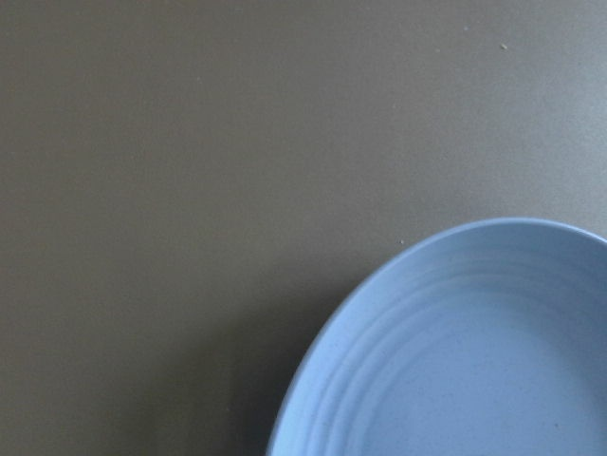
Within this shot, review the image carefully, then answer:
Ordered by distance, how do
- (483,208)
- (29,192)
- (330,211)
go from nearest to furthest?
(29,192)
(330,211)
(483,208)

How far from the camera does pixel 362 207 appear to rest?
0.20m

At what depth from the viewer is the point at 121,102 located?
17.6 centimetres

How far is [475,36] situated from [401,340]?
16.0 centimetres

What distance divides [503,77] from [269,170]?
136 mm

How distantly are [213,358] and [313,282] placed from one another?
0.164ft

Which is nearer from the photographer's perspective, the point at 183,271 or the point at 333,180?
the point at 183,271

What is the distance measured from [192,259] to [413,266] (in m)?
0.09

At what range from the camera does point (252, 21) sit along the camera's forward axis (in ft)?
0.64

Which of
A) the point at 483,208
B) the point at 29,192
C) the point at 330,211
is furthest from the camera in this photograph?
the point at 483,208

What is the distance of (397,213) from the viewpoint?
0.20 metres

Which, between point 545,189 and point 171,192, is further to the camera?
point 545,189

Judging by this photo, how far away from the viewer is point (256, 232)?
183 millimetres

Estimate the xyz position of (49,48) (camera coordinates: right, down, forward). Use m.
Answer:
(-0.100, -0.071, 0.172)

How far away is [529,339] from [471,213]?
0.207 feet

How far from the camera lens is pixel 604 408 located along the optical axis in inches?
7.90

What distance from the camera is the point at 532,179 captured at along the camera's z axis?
0.735 feet

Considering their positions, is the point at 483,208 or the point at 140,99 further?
the point at 483,208

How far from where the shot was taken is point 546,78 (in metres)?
0.24

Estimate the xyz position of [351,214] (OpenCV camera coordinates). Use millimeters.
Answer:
(21, -7, 195)

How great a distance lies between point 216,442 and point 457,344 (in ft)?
0.35

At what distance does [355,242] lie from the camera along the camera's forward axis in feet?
0.64

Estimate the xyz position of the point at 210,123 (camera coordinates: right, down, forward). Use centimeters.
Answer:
(-3.9, -4.5, 18.4)
